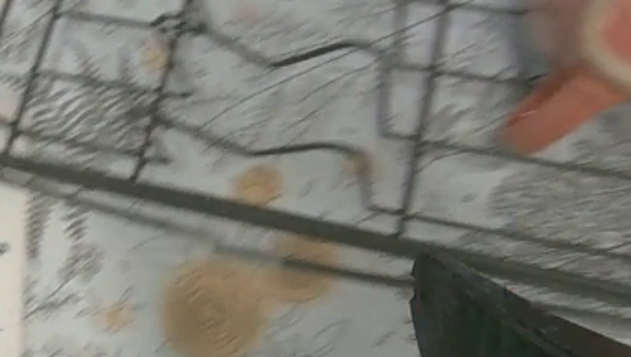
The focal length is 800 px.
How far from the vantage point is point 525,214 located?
333 millimetres

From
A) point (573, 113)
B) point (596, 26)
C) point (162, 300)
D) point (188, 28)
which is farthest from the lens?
point (188, 28)

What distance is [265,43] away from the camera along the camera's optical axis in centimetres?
36.4

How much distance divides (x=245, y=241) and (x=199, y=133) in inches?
2.14

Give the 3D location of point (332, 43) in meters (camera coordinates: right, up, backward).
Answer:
(0.006, 0.060, -0.362)

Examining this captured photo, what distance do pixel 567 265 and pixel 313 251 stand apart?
9.8 cm

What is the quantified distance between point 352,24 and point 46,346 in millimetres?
196

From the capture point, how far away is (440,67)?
13.92 inches

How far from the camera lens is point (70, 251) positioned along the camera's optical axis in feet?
1.13

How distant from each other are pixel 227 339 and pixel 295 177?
7.4 centimetres

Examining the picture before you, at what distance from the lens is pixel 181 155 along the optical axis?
1.156ft

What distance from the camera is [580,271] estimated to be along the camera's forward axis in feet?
1.07

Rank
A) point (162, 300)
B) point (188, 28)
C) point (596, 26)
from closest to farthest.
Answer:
point (596, 26)
point (162, 300)
point (188, 28)

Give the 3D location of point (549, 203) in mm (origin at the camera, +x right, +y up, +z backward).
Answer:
(91, -10, -334)

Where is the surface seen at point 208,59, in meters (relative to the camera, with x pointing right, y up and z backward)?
(-0.050, 0.055, -0.364)

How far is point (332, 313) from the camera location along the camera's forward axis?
32.8 cm

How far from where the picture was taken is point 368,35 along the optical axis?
36.1cm

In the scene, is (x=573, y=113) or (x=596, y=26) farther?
(x=573, y=113)

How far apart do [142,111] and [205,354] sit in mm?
114

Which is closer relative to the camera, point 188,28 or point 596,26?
point 596,26

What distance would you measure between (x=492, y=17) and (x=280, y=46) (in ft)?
0.30

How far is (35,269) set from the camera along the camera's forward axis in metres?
0.34
